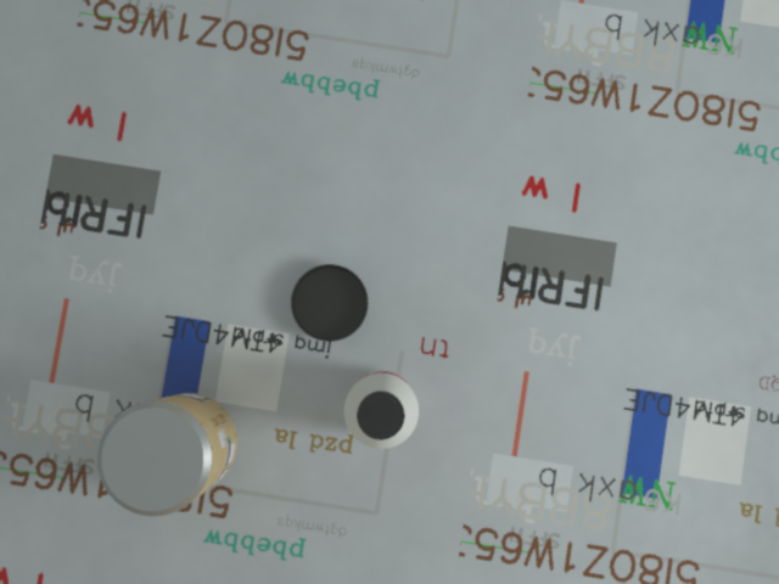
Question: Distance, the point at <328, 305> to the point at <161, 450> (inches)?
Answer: 6.9

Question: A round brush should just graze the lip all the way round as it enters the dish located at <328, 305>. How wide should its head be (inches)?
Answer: 2.2

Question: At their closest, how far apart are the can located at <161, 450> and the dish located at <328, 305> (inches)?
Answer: 3.3

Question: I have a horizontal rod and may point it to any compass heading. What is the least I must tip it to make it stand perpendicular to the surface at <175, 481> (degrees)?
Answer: 90

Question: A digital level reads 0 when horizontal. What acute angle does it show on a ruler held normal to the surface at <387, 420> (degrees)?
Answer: 90

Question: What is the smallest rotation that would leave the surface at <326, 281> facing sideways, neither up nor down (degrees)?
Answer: 90

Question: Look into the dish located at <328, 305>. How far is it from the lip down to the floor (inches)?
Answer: 0.4

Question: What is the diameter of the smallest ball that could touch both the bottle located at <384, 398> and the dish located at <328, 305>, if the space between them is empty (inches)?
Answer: 1.2

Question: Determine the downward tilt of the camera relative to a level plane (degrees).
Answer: 86

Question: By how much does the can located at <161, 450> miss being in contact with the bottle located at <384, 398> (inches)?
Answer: 3.5

